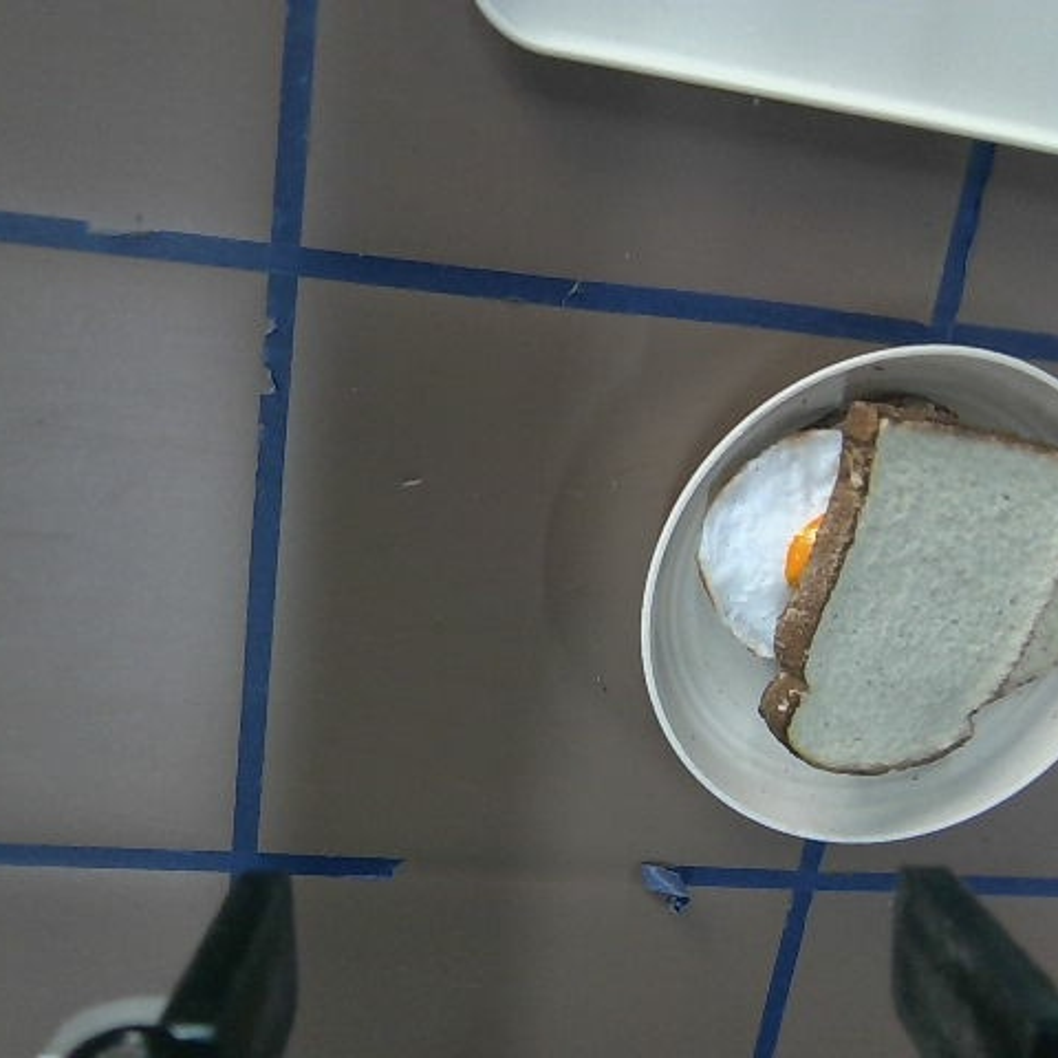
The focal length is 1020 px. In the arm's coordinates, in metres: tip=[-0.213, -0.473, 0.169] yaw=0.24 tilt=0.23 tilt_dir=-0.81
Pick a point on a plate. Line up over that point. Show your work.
Plate: at (708, 682)
Spot straight below the gripper: (478, 540)
Offset right in the picture ≈ 0.080 m
Offset up in the picture ≈ -0.057 m
Picture right, in the arm's axes = (cos(yaw), sin(yaw)) = (cos(0.24), sin(0.24)) = (0.971, 0.238)
Picture up, in the arm's axes = (-sin(yaw), cos(yaw)) = (-0.238, 0.971)
Move = offset right * picture right + offset up * picture up = 0.080 * (0.971, 0.238) + (-0.057) * (-0.238, 0.971) = (0.091, -0.036) m
Goal = tip + move = (-0.213, -0.473) + (0.091, -0.036) = (-0.122, -0.509) m
Length of the move = sqrt(0.091^2 + (-0.036)^2) = 0.098 m
Lined up already (within 0.02 m)? 0.098 >= 0.02, so no
